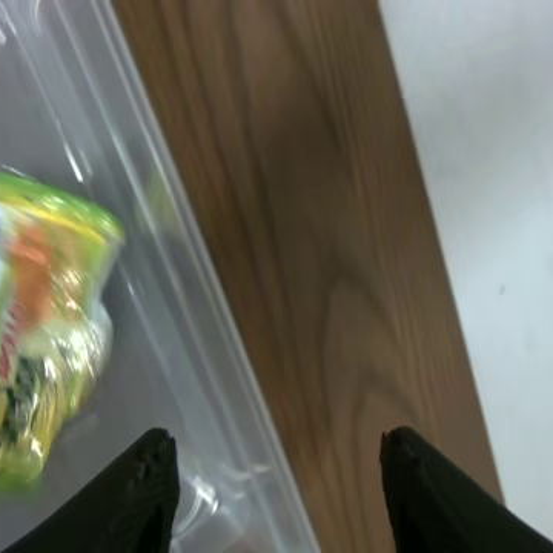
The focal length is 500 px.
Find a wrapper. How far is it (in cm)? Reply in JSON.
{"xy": [37, 331], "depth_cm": 21.1}
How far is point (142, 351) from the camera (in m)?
0.264
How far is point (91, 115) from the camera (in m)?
0.243
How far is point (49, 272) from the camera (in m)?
0.214
